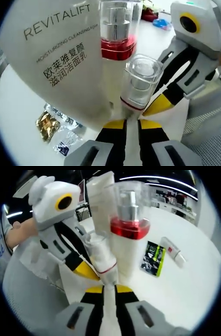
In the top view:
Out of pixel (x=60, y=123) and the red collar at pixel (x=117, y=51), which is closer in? Should be the red collar at pixel (x=117, y=51).
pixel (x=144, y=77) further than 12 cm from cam no
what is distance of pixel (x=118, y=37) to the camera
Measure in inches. I'd say 2.6 in.
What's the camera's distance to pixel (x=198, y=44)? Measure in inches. Somewhere near 2.5 in.
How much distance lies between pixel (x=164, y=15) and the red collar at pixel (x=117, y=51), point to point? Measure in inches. Around 29.0 in, point to point.
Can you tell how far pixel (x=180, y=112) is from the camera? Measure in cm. Around 14.4 cm.
